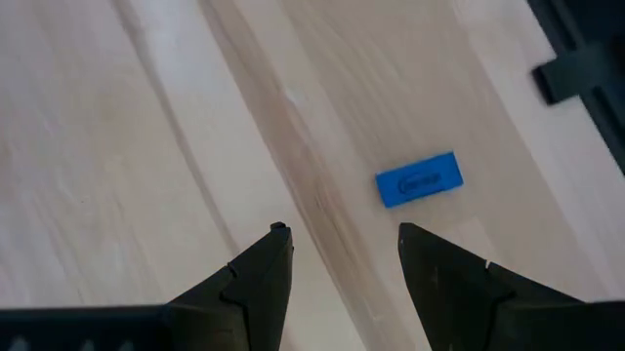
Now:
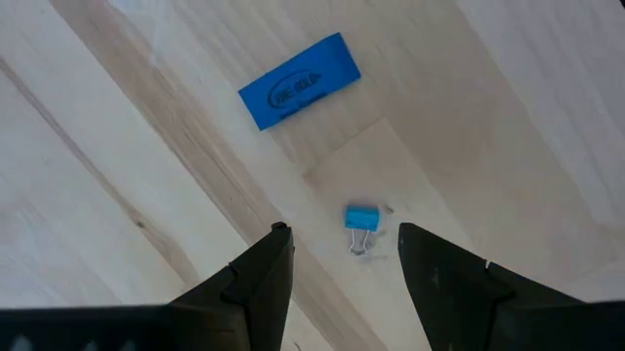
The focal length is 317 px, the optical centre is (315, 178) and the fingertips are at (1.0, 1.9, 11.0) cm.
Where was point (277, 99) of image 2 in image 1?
[406, 187]
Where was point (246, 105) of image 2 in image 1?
[380, 186]
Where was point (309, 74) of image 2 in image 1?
[432, 175]
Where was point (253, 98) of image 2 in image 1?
[384, 182]
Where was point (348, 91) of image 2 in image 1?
[452, 193]
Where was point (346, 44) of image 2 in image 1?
[456, 161]
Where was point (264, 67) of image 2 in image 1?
[395, 163]
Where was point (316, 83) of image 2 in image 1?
[437, 182]
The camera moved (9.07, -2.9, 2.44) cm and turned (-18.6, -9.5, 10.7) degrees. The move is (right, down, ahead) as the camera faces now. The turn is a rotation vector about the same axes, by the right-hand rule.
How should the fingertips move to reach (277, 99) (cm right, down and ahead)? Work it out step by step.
Match in image 1: (406, 187)
Lens distortion: small
Corrected for the turn = (406, 187) rotated by (18.6, 9.5, -10.7) degrees = (463, 53)
Shift in x = 463 - 277 = 186 px
Pixels from centre = 463 - 315 = 148 px
Depth = (focal length * move right - pixels from centre * move ahead) / shift = (317 * 9.07 - 148 * 2.44) / 186 = (2875.19 - 361.12) / 186 = 2514.07 / 186 = 13.5 cm
Right of the camera = (x - centre x) * depth / focal length = (277 - 315) * 13.5 / 317 = -1.6 cm
Down from the camera = (y - centre y) * depth / focal length = (99 - 178) * 13.5 / 317 = -3.4 cm
Offset = (right, down, depth) - fingertips = (-1.6, -3.4, 13.5) - (1.0, 1.9, 11.0) = (-2.6, -5.3, 2.5) cm
Between the fingers? no
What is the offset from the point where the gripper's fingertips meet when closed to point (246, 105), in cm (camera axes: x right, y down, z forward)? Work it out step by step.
Match in image 1: (380, 186)
Lens distortion: small
Corrected for the turn = (380, 186) rotated by (18.6, 9.5, -10.7) degrees = (433, 59)
Shift in x = 433 - 246 = 187 px
Pixels from centre = 433 - 315 = 118 px
Depth = (focal length * move right - pixels from centre * move ahead) / shift = (317 * 9.07 - 118 * 2.44) / 187 = (2875.19 - 287.92) / 187 = 2587.27 / 187 = 13.8 cm
Right of the camera = (x - centre x) * depth / focal length = (246 - 315) * 13.8 / 317 = -3.0 cm
Down from the camera = (y - centre y) * depth / focal length = (105 - 178) * 13.8 / 317 = -3.2 cm
Offset = (right, down, depth) - fingertips = (-3.0, -3.2, 13.8) - (1.0, 1.9, 11.0) = (-4.0, -5.1, 2.8) cm
Between the fingers? no
